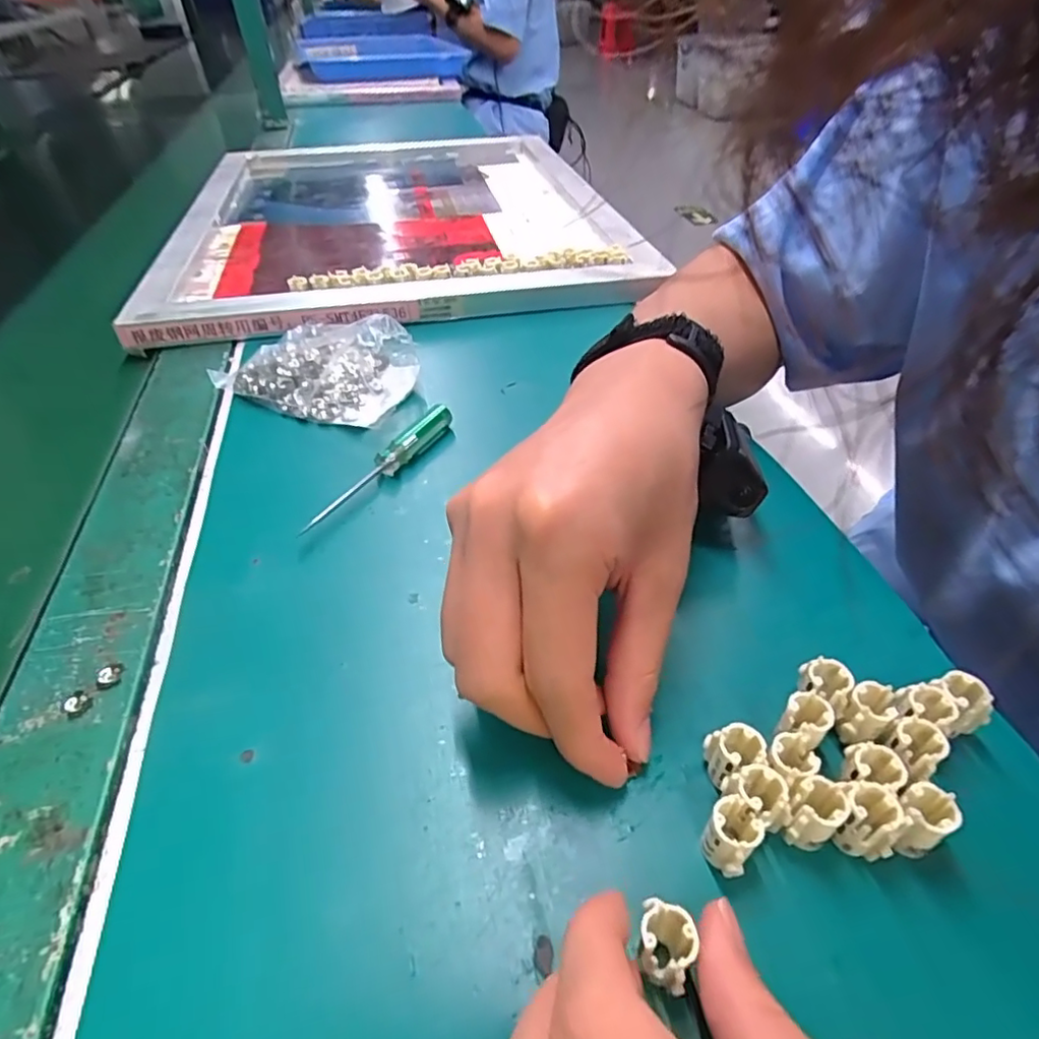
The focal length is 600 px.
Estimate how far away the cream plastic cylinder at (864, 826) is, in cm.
18.4
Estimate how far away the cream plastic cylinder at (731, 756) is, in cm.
20.0
